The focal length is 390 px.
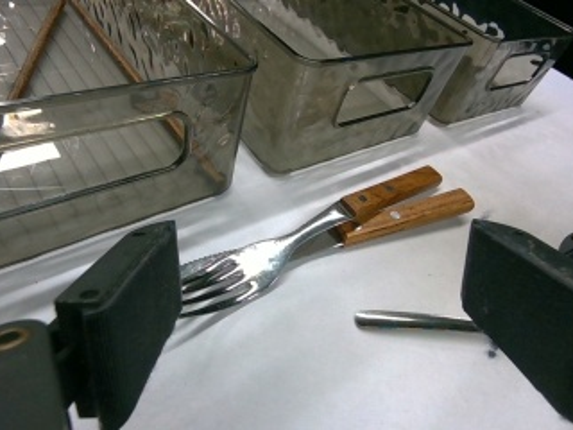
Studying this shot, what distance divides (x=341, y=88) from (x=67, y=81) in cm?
17.8

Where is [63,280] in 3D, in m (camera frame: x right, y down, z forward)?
(-0.094, 0.028, 0.165)

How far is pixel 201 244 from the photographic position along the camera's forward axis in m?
0.193

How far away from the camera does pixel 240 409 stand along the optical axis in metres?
0.146

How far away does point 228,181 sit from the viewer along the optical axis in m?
0.216

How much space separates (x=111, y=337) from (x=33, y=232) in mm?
118

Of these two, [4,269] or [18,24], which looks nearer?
[4,269]

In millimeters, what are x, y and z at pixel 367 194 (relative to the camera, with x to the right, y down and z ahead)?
(45, -11, 216)

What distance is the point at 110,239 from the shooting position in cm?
18.3

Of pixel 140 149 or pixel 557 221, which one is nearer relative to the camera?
pixel 140 149

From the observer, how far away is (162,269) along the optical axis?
85mm

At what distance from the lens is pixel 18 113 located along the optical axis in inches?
4.71

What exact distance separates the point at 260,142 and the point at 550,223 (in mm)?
215

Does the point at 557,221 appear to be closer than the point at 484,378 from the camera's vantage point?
No

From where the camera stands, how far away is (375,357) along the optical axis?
0.173 m

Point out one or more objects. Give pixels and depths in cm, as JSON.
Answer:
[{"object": "fork", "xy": [271, 260], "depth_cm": 18.9}]

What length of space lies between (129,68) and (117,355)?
0.831ft

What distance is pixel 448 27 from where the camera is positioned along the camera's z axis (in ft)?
0.899
